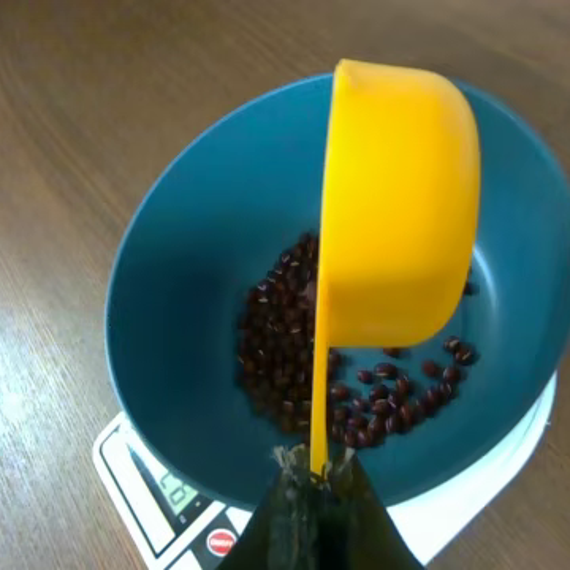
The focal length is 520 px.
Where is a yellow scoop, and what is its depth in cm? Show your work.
Pixel: (401, 187)
Opposite edges: (319, 265), (466, 276)
Size in the image = sqrt((466 - 319)^2 + (276 - 265)^2) = 147 px
Real size ≈ 3.2 cm
Depth = focal length * real size / size in the image = 520 * 3.2 / 147 = 11.3 cm
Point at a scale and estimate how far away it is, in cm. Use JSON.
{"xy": [182, 524], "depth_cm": 23.8}
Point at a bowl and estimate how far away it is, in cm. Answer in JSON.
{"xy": [231, 203], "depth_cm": 24.0}
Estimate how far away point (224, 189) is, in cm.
23.5
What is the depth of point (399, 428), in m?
0.205
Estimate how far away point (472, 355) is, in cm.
20.8
